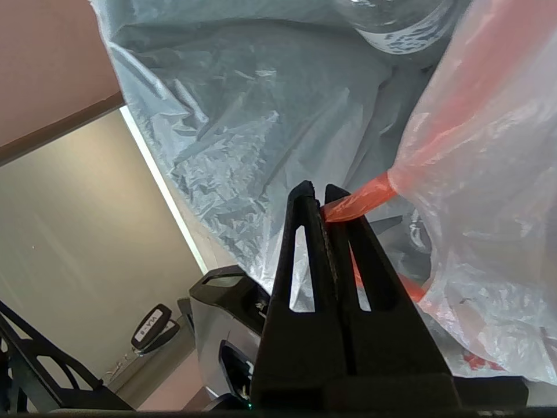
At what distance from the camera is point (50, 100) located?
59.5 cm

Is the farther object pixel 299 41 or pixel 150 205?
pixel 150 205

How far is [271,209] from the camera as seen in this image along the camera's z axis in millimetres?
247

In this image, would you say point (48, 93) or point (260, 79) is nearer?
point (260, 79)

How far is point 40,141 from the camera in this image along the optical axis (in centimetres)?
62.1

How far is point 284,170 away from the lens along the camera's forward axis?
25.1cm

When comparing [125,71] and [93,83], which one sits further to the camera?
[93,83]

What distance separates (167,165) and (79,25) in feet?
1.609

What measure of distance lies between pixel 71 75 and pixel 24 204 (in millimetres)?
266

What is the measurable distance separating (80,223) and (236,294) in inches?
20.56

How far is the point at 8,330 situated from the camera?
460 millimetres

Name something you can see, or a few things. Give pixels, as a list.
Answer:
- handle (356, 200)

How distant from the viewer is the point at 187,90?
223mm

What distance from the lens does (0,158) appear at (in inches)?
23.22

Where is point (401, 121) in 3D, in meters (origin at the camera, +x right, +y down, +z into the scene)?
(0.095, -0.067, 0.281)

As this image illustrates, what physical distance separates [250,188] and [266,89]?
0.213 ft

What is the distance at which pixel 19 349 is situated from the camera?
1.437 feet

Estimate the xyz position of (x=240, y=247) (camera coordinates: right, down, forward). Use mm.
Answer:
(-25, 26, 254)
